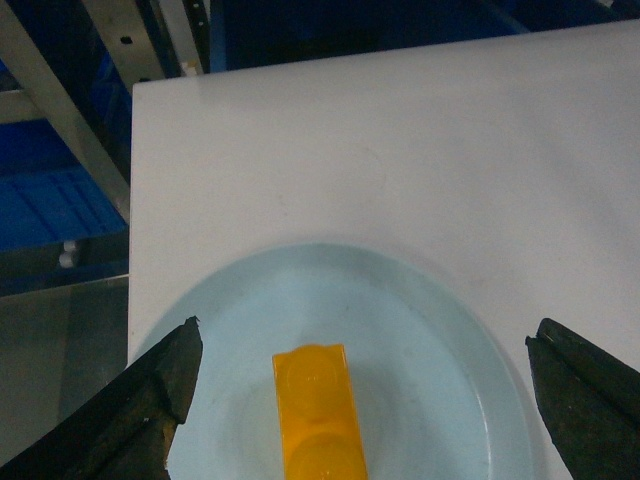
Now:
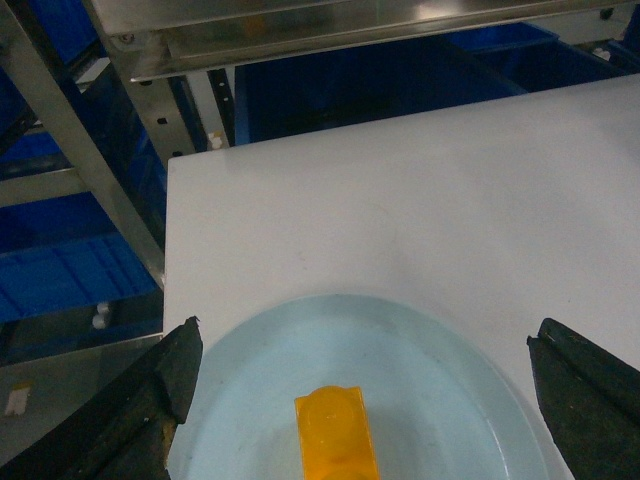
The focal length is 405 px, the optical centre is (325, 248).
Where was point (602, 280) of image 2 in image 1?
[593, 238]
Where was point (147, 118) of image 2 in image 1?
[108, 36]
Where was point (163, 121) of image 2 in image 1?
[128, 40]
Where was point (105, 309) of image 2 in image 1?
[72, 247]
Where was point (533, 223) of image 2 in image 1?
[528, 175]
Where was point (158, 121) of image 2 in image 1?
[122, 40]
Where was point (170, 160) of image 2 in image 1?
[135, 86]
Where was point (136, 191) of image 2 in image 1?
[100, 121]
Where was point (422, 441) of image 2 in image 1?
[403, 397]
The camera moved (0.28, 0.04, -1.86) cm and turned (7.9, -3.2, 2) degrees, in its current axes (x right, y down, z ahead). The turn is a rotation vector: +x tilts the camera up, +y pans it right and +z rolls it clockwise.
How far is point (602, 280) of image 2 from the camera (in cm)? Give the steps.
In image 1: (593, 238)
Lens distortion: small
Without the rotation = (593, 238) rotated by (-7.9, 3.2, -2) degrees = (629, 285)
Shift in x = 629 − 602 = 27 px
Pixels from centre = 629 − 325 = 304 px
Depth = (focal length × move right − pixels from centre × move ahead) ÷ shift = (405 × 0.28 − 304 × (-1.86)) ÷ 27 = (113.4 − (-565.44)) ÷ 27 = 678.84 ÷ 27 = 25.1 cm
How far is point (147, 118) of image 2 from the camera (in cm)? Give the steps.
In image 1: (108, 36)
Lens distortion: small
Without the rotation = (108, 36) rotated by (-7.9, 3.2, -2) degrees = (142, 114)
Shift in x = 142 − 147 = -5 px, too small to triangulate
Estimated depth ≈ 45.4 cm
